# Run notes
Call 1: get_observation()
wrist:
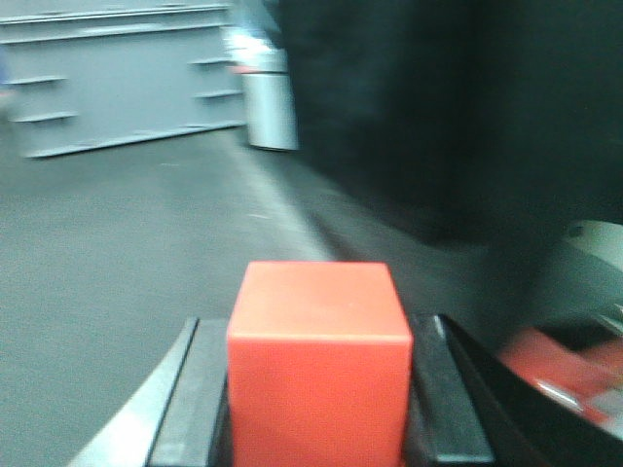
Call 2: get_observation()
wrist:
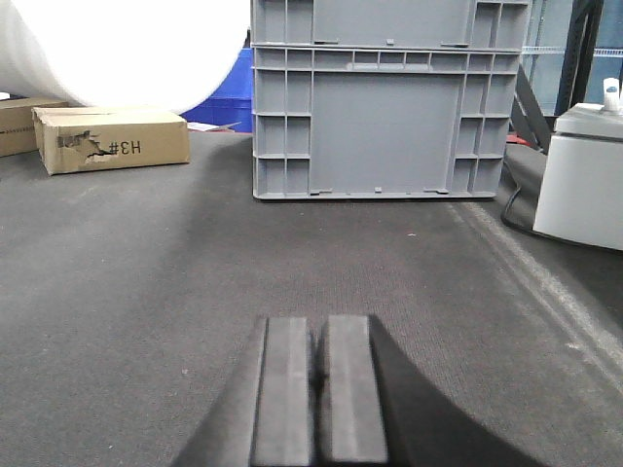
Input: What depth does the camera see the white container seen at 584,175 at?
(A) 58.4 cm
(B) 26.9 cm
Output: (A)
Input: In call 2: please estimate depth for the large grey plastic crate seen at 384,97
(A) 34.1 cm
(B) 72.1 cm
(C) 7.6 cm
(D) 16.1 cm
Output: (B)
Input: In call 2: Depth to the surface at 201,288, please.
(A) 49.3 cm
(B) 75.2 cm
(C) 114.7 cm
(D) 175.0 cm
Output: (A)
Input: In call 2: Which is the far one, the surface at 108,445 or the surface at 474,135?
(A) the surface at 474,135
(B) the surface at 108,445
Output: (A)
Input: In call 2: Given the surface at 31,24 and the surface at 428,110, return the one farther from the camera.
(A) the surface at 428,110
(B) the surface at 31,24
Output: (B)
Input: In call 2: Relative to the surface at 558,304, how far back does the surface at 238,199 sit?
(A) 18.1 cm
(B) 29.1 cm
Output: (B)
